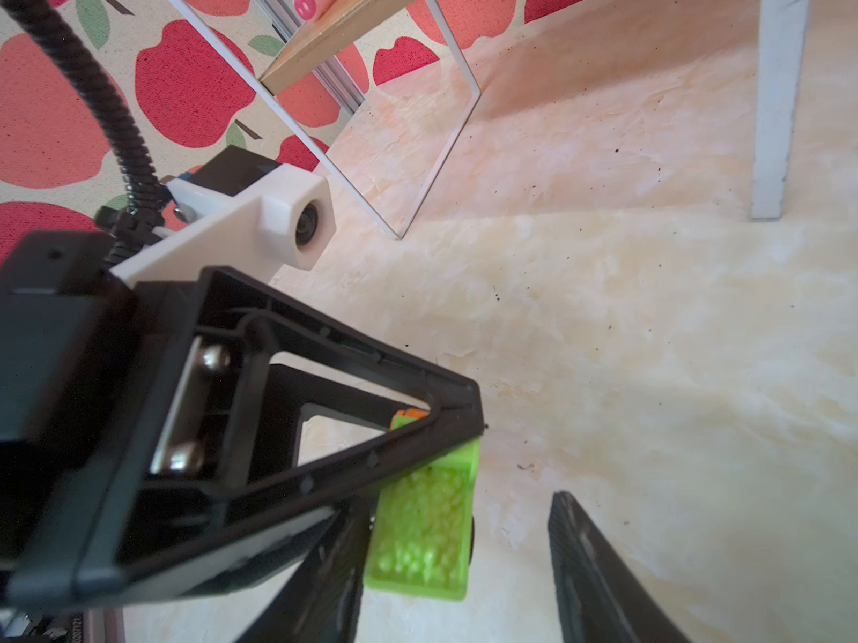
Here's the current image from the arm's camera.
The green-bottomed truck sits 93 millimeters from the camera.
The true width of the green-bottomed truck is 26 millimeters.
